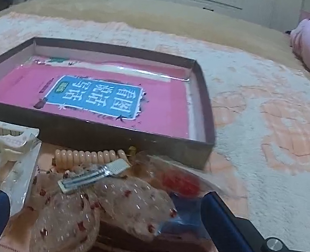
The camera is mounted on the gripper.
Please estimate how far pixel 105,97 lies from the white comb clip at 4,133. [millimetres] roughly 143 mm
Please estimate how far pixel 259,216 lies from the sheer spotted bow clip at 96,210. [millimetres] roughly 151 mm
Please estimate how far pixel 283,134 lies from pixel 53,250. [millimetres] roughly 328 mm
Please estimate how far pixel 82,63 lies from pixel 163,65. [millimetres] roughly 140 mm
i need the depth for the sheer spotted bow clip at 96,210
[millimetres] roughly 117 mm
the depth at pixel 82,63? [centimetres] roughly 38.5 cm
